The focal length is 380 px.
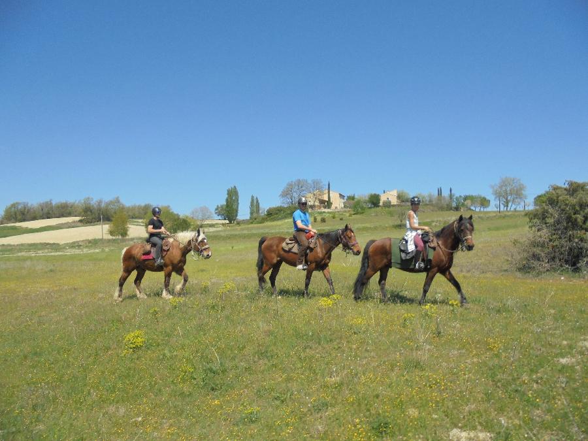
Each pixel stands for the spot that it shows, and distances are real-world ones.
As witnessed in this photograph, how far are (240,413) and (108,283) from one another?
17.4m

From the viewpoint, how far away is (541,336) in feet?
26.2

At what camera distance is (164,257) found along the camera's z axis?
581 inches

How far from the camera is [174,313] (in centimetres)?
1163

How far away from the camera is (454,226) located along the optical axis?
12.2m

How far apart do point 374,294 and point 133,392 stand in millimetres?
8276

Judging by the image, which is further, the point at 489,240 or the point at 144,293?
the point at 489,240

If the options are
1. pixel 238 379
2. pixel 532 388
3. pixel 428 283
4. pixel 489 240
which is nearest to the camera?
pixel 532 388

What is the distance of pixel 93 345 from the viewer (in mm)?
10164

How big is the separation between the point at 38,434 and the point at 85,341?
12.1 ft

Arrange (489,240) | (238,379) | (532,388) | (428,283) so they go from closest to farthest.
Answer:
(532,388) < (238,379) < (428,283) < (489,240)

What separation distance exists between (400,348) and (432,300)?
202 inches

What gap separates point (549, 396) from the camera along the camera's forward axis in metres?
5.95

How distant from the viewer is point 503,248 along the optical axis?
26.1 meters

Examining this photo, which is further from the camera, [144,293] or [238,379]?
[144,293]

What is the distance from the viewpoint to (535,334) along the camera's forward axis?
817 cm

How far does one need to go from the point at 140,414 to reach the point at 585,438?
7344 millimetres

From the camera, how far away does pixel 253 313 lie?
1115 cm

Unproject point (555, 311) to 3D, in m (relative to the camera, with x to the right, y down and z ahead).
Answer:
(6.91, 2.40, 10.10)

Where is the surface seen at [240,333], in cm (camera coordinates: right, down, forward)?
(-136, 285, 963)

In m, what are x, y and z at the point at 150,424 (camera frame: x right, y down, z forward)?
(-2.67, 3.79, 7.09)

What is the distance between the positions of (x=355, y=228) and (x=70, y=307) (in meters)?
49.6

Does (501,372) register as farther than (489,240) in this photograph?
No
